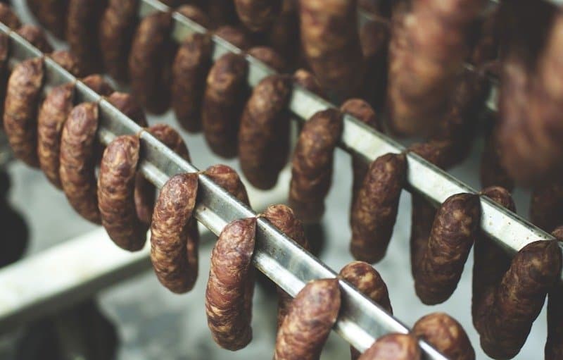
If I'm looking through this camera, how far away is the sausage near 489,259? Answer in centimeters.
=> 92.5 centimeters
